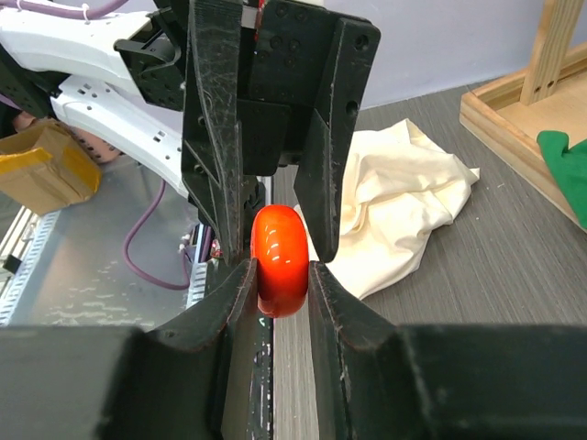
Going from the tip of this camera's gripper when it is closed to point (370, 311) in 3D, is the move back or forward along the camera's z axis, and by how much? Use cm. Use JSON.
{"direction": "back", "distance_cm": 5.9}

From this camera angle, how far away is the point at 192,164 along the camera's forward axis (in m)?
0.208

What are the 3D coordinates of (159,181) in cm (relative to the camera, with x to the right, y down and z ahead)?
(-25.9, -8.6, 72.0)

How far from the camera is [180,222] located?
630 millimetres

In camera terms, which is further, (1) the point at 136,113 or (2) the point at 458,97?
(2) the point at 458,97

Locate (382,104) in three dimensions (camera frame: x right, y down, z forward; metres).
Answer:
(0.187, -0.237, 0.713)

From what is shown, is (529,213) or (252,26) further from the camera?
(529,213)

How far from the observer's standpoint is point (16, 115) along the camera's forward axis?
2.286ft

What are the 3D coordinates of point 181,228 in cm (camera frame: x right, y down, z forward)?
(-18.5, 0.8, 62.0)

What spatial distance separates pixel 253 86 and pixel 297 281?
0.113m

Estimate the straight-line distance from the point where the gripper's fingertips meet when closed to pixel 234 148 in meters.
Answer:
0.060

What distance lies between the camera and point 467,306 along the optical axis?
416mm

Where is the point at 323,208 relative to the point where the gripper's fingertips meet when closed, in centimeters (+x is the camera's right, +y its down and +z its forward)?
(2.0, -2.6, 3.5)

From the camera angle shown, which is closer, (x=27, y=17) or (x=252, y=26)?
(x=252, y=26)

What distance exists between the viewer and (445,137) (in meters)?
0.582

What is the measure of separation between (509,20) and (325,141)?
0.644 meters

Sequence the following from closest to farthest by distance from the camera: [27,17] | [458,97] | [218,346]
[218,346], [27,17], [458,97]

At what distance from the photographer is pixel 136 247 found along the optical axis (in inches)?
24.58

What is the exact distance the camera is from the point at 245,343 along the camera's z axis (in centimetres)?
10.2

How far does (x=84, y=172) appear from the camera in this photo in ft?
2.406

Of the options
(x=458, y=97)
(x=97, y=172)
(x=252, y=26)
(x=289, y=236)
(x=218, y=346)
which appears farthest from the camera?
(x=97, y=172)

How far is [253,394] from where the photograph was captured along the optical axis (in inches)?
16.65

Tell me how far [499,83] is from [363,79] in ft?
1.573

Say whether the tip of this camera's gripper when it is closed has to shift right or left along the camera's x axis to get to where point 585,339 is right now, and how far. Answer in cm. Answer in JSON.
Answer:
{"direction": "right", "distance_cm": 2.9}

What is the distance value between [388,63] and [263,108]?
22.31 inches

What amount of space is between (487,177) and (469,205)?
58mm

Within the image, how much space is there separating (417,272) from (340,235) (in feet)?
0.356
